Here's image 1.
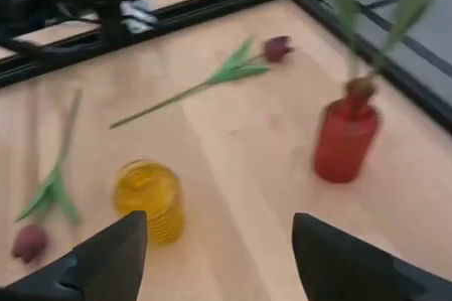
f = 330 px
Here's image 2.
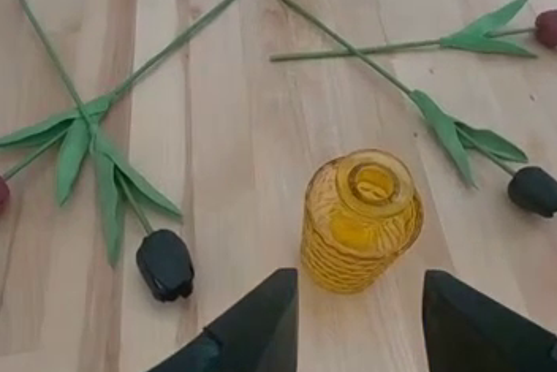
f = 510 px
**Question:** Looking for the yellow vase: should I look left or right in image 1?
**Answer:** left

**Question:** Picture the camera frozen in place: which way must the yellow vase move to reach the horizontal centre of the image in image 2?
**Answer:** left

